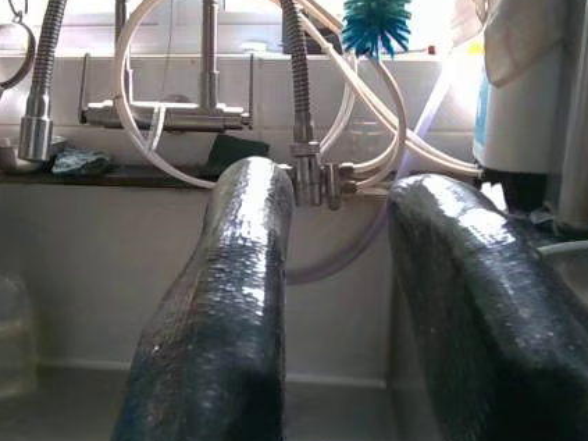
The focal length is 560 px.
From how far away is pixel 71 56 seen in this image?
2.027 feet

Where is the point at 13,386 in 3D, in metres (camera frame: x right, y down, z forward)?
(-0.299, 0.176, 0.587)

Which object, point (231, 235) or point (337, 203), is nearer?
point (231, 235)

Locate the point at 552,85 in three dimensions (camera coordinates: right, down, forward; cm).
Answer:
(20.8, -10.9, 45.4)

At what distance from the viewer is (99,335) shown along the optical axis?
0.634 metres

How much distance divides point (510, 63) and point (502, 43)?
0.017m

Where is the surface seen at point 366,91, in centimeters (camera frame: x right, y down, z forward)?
(6.9, -12.5, 53.3)

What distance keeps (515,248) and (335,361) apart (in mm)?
567

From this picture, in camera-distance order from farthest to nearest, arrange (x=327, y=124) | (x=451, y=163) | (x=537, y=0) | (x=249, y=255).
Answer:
(x=327, y=124)
(x=451, y=163)
(x=537, y=0)
(x=249, y=255)

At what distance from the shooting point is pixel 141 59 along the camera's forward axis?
0.598 m

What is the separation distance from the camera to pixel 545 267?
0.223 ft

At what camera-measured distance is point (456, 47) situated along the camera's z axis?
0.573 metres

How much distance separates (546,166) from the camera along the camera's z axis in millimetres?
475

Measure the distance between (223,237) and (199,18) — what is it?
1.861 feet

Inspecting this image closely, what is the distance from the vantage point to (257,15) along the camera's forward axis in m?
0.646

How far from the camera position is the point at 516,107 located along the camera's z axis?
467 millimetres

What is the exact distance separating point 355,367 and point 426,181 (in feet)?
1.798

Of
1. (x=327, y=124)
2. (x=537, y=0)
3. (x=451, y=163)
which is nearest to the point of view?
(x=537, y=0)

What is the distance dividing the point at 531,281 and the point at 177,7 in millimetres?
584

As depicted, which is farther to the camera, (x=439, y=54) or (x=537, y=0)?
(x=439, y=54)

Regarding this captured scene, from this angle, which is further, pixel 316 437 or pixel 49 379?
pixel 49 379

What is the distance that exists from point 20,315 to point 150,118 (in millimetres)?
250

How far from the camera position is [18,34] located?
0.604 meters
